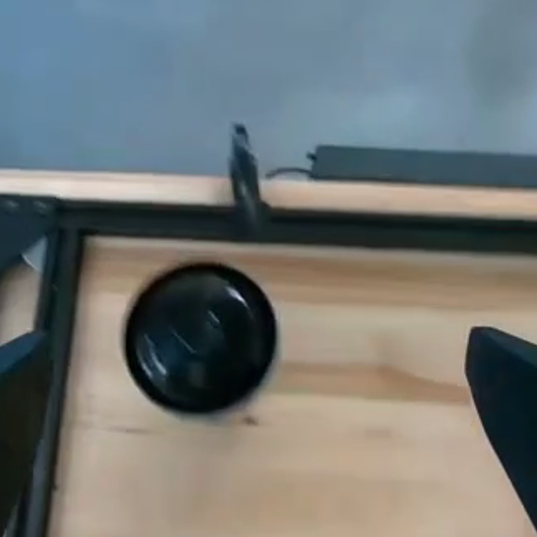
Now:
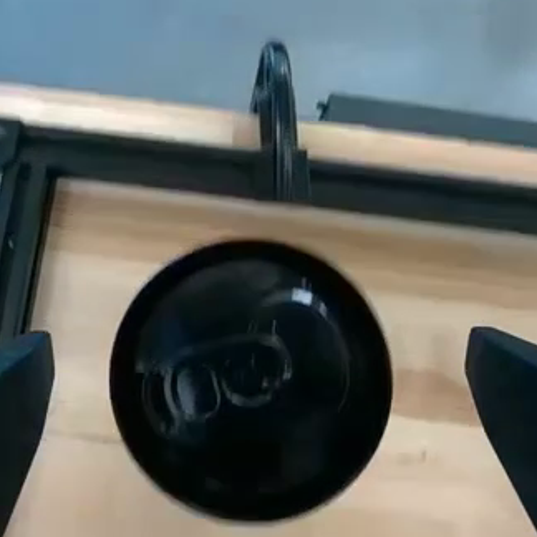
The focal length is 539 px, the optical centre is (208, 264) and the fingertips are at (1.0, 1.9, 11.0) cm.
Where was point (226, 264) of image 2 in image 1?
[189, 283]
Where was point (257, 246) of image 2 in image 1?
[204, 266]
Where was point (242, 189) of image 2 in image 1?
[224, 234]
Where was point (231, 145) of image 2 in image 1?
[214, 202]
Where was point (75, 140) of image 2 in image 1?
[97, 208]
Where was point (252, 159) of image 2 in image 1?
[230, 212]
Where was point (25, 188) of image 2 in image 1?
[63, 246]
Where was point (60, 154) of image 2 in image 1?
[87, 219]
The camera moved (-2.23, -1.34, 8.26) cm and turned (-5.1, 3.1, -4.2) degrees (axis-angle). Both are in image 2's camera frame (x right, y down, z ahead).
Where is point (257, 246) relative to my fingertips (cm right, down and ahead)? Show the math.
Match in image 1: (204, 266)
Lens distortion: small
Without the rotation = (204, 266) rotated by (5.1, -3.1, 4.2) degrees = (176, 217)
Shift in x = 176 - 257 = -81 px
Pixels from centre = 176 - 208 = -32 px
Depth = (focal length * move right - pixels from centre * move ahead) / shift = (539 * (-2.23) - (-32) * 8.26) / (-81) = (-1201.97 - (-264.32)) / (-81) = -937.65 / (-81) = 11.6 cm
Right of the camera = (x - centre x) * depth / focal length = (257 - 208) * 11.6 / 539 = 1.1 cm
Down from the camera = (y - centre y) * depth / focal length = (246 - 264) * 11.6 / 539 = -0.4 cm
Offset = (right, down, depth) - fingertips = (1.1, -0.4, 11.6) - (1.0, 1.9, 11.0) = (0.1, -2.3, 0.6) cm
Between the fingers? no
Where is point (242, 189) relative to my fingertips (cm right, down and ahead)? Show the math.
Match in image 1: (224, 234)
Lens distortion: small
Without the rotation = (224, 234) rotated by (5.1, -3.1, 4.2) degrees = (199, 186)
Shift in x = 199 - 242 = -43 px
Pixels from centre = 199 - 208 = -9 px
Depth = (focal length * move right - pixels from centre * move ahead) / shift = (539 * (-2.23) - (-9) * 8.26) / (-43) = (-1201.97 - (-74.34)) / (-43) = -1127.63 / (-43) = 26.2 cm
Right of the camera = (x - centre x) * depth / focal length = (242 - 208) * 26.2 / 539 = 1.7 cm
Down from the camera = (y - centre y) * depth / focal length = (189 - 264) * 26.2 / 539 = -3.6 cm
Offset = (right, down, depth) - fingertips = (1.7, -3.6, 26.2) - (1.0, 1.9, 11.0) = (0.7, -5.5, 15.2) cm
Between the fingers? no
